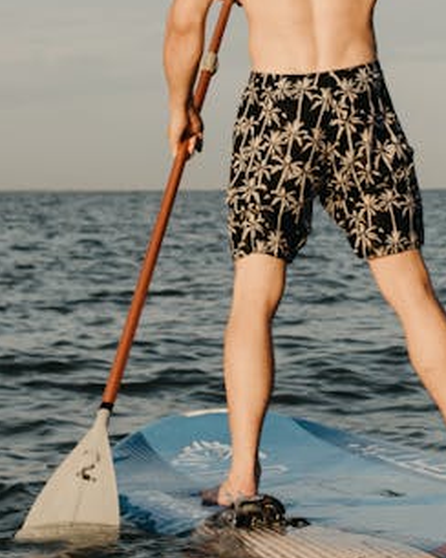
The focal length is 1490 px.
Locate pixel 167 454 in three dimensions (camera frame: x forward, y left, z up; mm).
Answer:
(6323, 233, -733)

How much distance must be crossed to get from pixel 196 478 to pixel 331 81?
6.08 ft

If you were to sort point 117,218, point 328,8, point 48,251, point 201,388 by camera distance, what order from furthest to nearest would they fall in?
point 117,218
point 48,251
point 201,388
point 328,8

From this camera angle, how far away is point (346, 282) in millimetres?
20456

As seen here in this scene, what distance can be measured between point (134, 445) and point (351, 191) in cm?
201

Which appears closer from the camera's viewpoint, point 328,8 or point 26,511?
point 328,8

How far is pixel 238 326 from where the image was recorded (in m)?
5.12

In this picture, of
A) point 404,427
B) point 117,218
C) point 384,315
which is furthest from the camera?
point 117,218

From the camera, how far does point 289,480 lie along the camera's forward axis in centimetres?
582

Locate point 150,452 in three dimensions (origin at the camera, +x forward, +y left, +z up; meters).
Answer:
(6.38, 0.30, -0.73)

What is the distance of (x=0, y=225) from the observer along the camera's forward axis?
53574mm

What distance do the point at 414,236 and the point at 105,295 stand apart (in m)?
14.0

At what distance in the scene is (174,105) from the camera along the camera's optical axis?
5164 millimetres

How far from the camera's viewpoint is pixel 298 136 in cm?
490

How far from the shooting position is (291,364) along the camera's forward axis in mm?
11467

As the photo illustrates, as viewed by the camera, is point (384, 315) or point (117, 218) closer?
point (384, 315)

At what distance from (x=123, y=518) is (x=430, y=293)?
147 centimetres

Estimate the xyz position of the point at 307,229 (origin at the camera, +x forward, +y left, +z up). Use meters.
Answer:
(5.20, -0.30, 0.17)

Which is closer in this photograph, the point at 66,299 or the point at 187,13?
the point at 187,13

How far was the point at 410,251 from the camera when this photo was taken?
5049mm

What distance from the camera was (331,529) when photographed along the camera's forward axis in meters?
5.03

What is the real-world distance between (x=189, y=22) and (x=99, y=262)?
74.3 ft

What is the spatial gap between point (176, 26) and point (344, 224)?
89 cm
